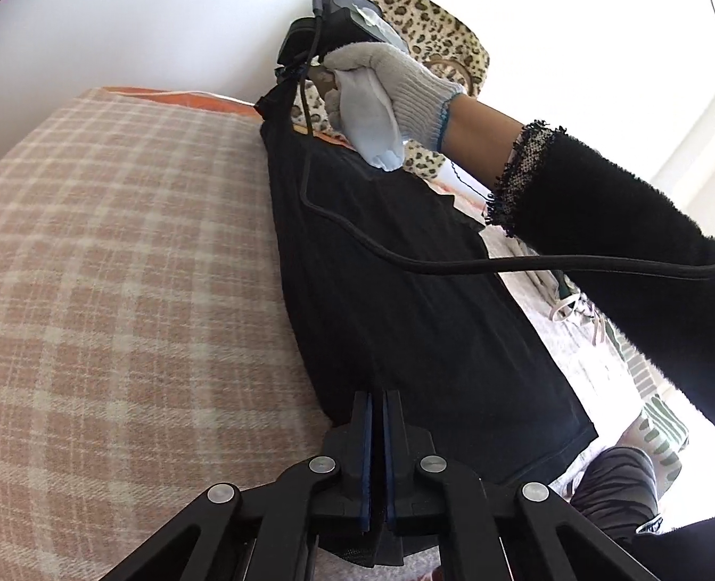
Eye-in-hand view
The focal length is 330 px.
From the look of it, the spot at pixel (329, 35) is 0.24 meters from the camera.
Looking through the camera, the spot at pixel (536, 314) is about 0.42 meters away.
Between the spot at pixel (359, 263) and the spot at pixel (454, 489), the one that comes first in depth is the spot at pixel (454, 489).
Depth-wise, of the spot at pixel (139, 530) and the spot at pixel (128, 298), the nearer is the spot at pixel (139, 530).
The Euclidean distance from the spot at pixel (536, 314) to the spot at pixel (481, 464) measures 0.31 meters.
The spot at pixel (481, 464) is at a depth of 0.18 meters.
